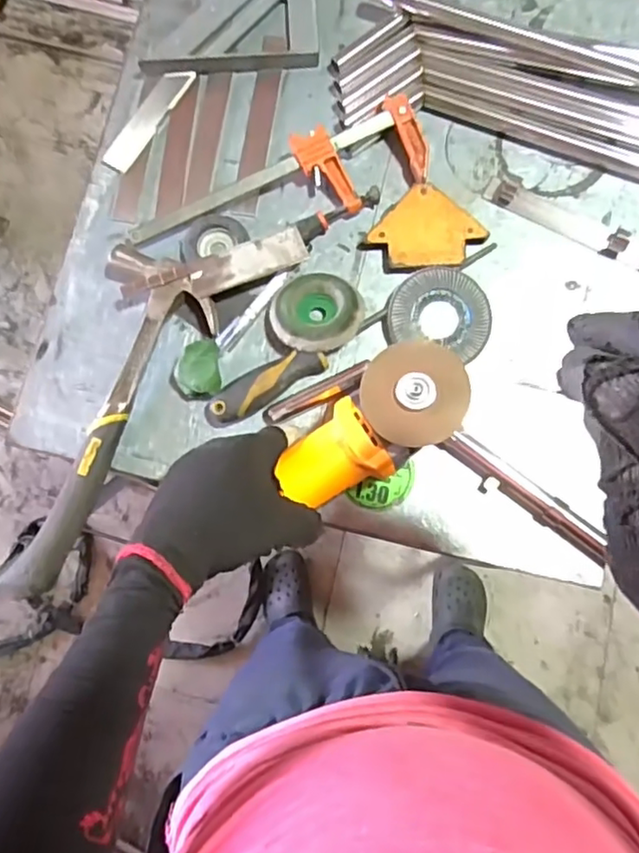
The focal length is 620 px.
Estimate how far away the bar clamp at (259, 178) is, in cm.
58.7
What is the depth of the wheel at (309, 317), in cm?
56.7
